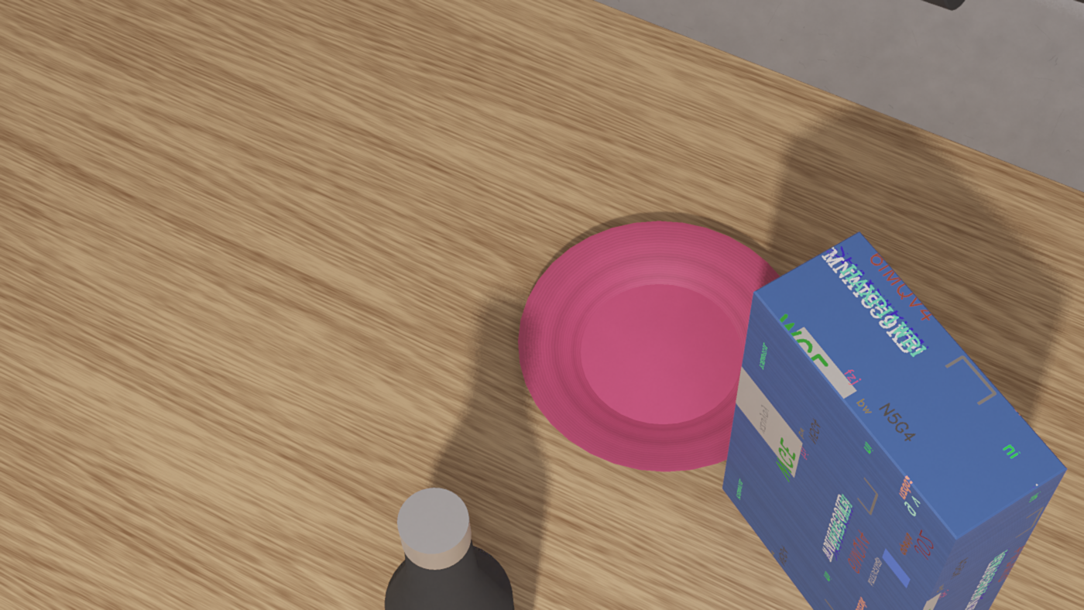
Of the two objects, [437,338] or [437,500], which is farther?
[437,338]

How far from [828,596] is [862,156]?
315 mm

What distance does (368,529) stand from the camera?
96.4 cm

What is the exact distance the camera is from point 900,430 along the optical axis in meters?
0.75

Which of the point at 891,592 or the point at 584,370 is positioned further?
the point at 584,370

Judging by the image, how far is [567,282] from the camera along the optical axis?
1028 millimetres

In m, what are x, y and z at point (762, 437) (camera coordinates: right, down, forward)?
(0.112, 0.068, 0.871)

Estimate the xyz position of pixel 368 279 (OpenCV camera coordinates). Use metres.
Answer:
(-0.107, -0.015, 1.049)

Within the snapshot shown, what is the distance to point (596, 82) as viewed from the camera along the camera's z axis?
112.3 cm

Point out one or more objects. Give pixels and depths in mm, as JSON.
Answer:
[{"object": "plate", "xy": [643, 343], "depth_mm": 1017}]

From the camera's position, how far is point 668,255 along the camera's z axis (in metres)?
1.04

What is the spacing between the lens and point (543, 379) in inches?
39.12

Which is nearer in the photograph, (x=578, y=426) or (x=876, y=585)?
(x=876, y=585)

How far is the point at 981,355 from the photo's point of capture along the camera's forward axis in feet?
3.32

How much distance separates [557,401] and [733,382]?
4.14 inches

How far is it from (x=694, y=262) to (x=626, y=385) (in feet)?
0.30

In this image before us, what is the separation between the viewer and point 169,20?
45.63 inches

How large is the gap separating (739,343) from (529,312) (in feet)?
0.41
